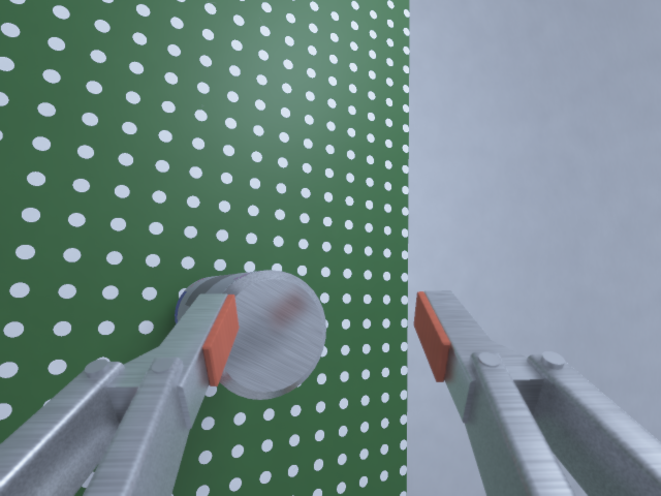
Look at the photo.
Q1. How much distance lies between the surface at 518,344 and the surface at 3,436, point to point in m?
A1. 2.077

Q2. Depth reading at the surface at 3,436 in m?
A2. 0.196

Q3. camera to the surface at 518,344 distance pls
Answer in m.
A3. 1.840

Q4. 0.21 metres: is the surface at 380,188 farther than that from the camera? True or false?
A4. true

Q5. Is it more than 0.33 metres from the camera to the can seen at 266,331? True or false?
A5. false

